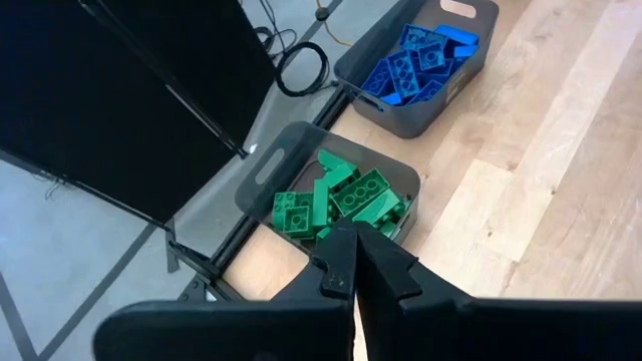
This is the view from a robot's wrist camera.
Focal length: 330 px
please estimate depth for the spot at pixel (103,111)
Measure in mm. 1163 mm
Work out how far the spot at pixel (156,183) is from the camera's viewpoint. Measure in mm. 1481 mm
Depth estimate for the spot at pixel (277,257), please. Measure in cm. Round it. 44 cm
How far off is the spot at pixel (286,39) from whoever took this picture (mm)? 2034 mm
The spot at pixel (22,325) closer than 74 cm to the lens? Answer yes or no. no
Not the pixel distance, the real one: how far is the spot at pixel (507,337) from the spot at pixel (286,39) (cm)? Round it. 222 cm
